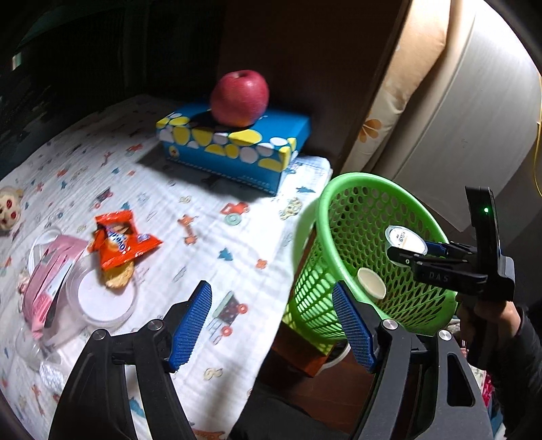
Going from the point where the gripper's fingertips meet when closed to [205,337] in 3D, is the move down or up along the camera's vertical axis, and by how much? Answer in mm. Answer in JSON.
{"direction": "down", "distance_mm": 75}

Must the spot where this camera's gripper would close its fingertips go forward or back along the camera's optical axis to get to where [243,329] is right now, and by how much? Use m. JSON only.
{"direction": "forward", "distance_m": 0.067}

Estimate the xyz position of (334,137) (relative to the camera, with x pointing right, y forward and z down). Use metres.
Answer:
(0.122, 0.357, -0.177)

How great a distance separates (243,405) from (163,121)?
0.397 metres

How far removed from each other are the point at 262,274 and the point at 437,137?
59.6cm

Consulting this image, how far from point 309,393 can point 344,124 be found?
0.854m

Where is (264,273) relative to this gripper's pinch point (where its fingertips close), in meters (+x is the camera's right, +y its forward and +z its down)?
(-0.007, 0.108, 0.015)

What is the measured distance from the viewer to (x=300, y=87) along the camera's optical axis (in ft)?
1.013

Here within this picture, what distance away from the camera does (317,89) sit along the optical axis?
30.1cm

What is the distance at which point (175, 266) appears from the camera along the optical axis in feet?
0.751

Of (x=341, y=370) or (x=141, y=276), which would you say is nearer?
(x=141, y=276)

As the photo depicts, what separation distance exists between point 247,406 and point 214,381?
0.145m

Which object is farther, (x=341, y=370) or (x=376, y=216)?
(x=341, y=370)

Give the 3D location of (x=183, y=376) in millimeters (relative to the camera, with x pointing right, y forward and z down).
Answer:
(-87, 156, 145)

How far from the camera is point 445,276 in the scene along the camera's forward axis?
144 millimetres

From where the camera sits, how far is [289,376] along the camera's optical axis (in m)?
0.635

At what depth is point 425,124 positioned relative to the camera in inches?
16.31

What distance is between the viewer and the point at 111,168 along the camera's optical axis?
0.307 metres

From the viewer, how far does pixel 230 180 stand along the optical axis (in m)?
0.327

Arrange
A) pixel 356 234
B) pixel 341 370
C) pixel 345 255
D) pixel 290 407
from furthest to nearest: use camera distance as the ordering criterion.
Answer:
pixel 341 370 > pixel 345 255 > pixel 356 234 > pixel 290 407

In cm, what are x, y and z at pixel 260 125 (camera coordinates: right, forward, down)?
(-1.5, 28.2, -15.6)

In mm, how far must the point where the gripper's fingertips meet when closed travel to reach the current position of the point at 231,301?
103

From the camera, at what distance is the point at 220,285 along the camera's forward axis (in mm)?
224

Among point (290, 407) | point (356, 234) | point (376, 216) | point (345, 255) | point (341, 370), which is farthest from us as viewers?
point (341, 370)

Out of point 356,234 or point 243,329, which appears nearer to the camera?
point 243,329

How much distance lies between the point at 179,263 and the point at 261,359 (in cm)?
14.4

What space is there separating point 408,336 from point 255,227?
23.1 centimetres
